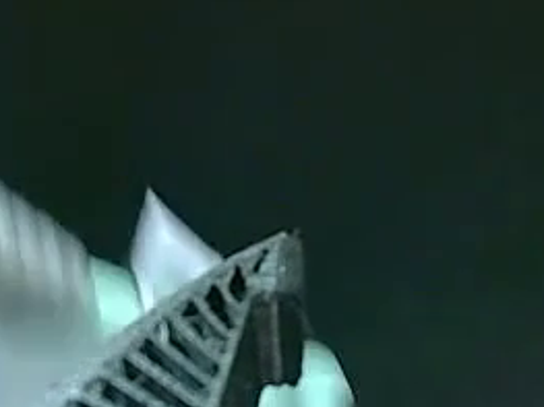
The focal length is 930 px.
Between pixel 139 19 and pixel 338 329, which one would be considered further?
pixel 139 19

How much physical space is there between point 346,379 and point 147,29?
0.17m

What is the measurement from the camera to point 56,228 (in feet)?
1.22

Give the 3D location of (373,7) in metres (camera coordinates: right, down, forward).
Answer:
(0.039, -0.077, 0.359)

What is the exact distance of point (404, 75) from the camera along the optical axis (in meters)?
0.34

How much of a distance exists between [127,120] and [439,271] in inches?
5.69

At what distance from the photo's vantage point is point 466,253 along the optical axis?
1.020ft

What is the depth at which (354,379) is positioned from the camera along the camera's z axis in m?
0.31

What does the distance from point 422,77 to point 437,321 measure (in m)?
0.09

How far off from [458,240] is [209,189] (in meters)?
0.10

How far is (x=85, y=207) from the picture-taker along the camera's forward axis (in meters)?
0.37

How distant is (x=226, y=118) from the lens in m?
0.36

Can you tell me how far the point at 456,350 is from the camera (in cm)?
30.0

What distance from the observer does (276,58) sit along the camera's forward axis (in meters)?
0.37

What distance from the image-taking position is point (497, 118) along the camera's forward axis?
1.063 feet

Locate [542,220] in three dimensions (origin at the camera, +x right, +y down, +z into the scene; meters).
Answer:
(0.090, 0.006, 0.305)

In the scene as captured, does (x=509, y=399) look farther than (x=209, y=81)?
No

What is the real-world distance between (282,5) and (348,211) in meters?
0.10

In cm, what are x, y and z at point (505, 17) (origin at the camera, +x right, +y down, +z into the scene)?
(8.7, -6.9, 33.6)

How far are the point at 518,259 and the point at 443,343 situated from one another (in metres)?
0.04
